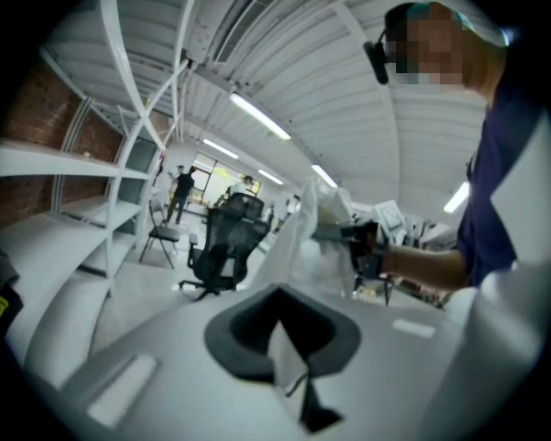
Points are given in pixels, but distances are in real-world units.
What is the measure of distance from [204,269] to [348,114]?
2.60 metres

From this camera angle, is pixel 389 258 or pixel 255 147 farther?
pixel 255 147

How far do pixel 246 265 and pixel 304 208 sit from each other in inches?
42.61

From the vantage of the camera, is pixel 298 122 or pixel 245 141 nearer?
pixel 298 122

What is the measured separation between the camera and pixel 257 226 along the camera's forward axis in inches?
38.73

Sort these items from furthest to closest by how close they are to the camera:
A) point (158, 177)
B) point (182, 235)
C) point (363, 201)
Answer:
point (363, 201) > point (158, 177) > point (182, 235)

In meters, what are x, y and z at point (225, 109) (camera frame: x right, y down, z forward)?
(-1.070, -2.376, 2.189)

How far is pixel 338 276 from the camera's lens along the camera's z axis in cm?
22.5

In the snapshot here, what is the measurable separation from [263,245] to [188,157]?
16.603 ft

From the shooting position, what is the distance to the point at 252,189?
14.486 feet

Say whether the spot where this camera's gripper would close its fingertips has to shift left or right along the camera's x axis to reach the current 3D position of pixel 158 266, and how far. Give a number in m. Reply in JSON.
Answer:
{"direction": "left", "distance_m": 1.454}

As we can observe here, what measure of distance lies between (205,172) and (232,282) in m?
4.76

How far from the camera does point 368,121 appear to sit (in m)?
1.38

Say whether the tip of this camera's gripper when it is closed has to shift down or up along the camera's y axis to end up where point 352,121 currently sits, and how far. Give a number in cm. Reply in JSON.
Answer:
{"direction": "up", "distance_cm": 157.7}

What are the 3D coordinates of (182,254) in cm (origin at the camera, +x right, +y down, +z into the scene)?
(-147.8, 54.3, 177.8)

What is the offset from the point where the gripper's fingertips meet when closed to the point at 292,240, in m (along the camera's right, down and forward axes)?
(0.018, -0.021, 0.097)

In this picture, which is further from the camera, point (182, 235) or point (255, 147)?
point (255, 147)

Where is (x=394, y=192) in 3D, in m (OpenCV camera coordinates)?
(3.204, -0.755, 2.752)

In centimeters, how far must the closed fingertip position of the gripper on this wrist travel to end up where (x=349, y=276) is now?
18.9

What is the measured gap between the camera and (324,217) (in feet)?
0.78

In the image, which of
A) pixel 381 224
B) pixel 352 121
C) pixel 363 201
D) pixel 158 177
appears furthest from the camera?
pixel 363 201

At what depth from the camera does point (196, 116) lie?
8.523 ft

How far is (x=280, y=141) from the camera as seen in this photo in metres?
2.89

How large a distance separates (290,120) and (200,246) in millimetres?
2969

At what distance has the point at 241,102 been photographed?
1474 millimetres

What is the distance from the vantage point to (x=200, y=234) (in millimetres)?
2943

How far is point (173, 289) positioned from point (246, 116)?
3220mm
